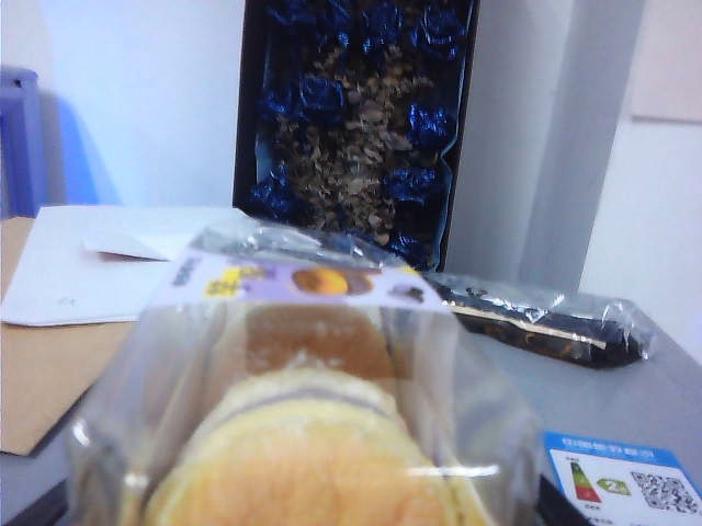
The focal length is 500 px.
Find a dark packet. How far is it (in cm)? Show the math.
Position in the image: (538, 323)
Edges: (453, 310), (651, 340)
Apparent size = √((651 - 453)² + (340 - 310)²) = 200 px
Actual size ≈ 9.3 cm
Distance = focal length × actual size / apparent size = 500 × 9.3 / 200 = 23.2 cm
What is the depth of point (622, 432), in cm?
18.2
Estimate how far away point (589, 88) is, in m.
0.462
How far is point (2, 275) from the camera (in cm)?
25.2
